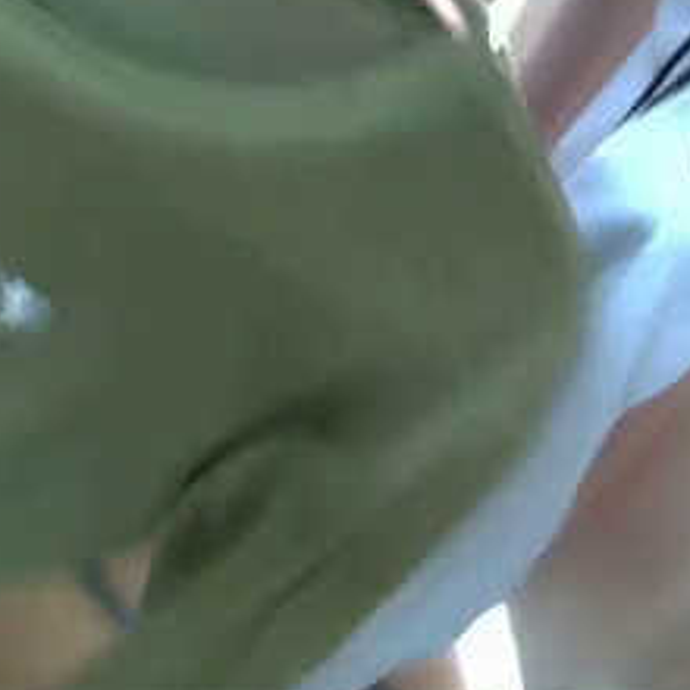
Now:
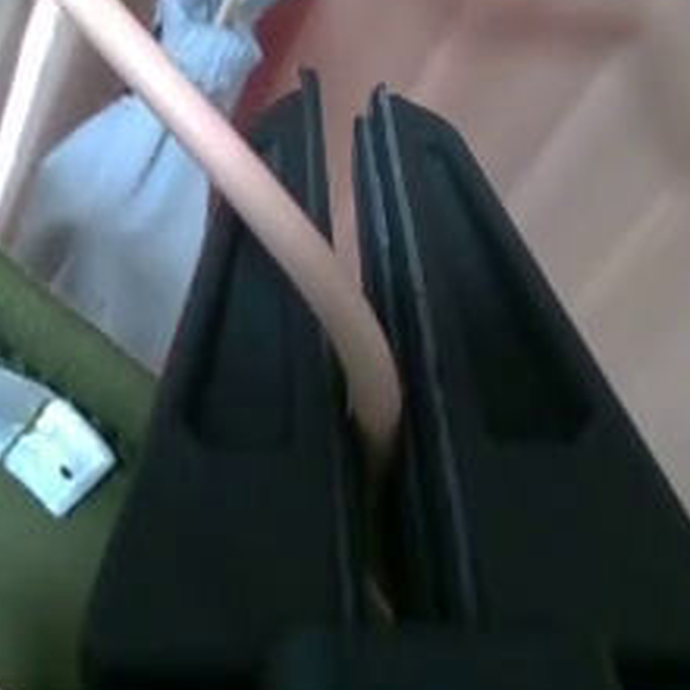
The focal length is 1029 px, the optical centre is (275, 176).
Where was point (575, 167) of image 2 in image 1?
out of view
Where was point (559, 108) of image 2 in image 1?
out of view
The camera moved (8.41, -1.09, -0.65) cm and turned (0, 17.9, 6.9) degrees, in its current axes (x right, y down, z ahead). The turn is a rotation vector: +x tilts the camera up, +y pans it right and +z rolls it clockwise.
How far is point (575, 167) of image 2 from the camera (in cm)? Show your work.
In image 1: out of view, so can't triangulate
Estimated depth ≈ 66.7 cm
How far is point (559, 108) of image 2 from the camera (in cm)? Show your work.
In image 1: out of view, so can't triangulate
Estimated depth ≈ 64.9 cm
